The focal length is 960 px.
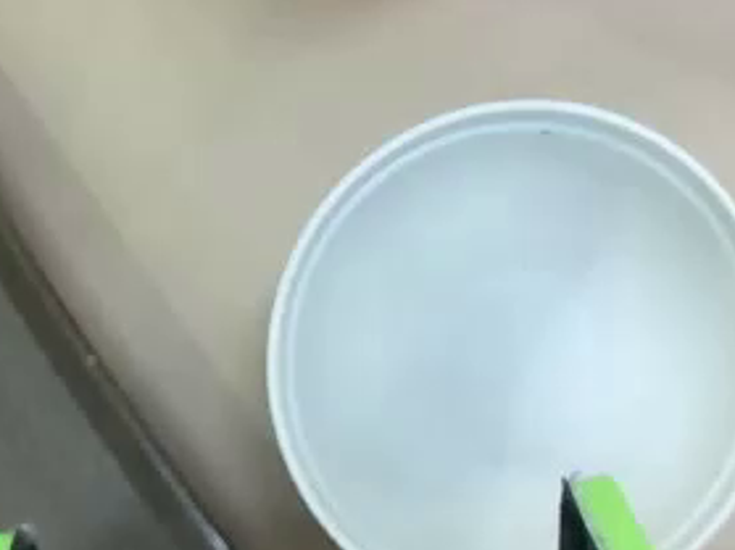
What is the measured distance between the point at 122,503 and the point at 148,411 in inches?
1.00

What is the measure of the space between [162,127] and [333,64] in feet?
0.165

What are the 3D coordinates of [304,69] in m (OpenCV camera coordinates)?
(-0.017, -0.056, 0.257)

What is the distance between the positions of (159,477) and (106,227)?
71mm

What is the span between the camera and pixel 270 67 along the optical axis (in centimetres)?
25.7

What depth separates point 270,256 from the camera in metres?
0.252

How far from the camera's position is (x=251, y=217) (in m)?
0.253

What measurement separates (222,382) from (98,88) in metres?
0.088

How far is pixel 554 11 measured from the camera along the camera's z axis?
265 millimetres

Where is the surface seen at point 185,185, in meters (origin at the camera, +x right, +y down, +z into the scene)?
(-0.049, -0.024, 0.252)

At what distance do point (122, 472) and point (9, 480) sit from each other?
31 millimetres

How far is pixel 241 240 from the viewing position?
0.828ft

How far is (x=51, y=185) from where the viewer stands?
25.0 centimetres

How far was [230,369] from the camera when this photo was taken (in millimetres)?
249

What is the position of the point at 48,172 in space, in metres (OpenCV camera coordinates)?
(-0.087, -0.027, 0.250)

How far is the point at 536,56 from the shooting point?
0.263 metres

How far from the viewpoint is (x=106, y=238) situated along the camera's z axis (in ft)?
0.818
